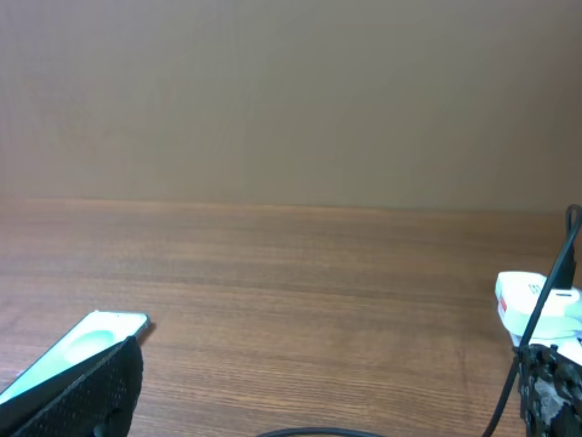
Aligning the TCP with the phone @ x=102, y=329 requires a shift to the left.
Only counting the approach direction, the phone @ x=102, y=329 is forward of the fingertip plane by 22 cm.
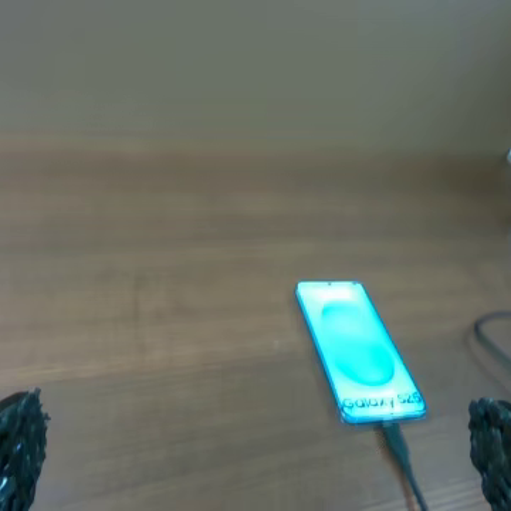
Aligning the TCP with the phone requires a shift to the right.
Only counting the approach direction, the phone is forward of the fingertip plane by 20 cm.
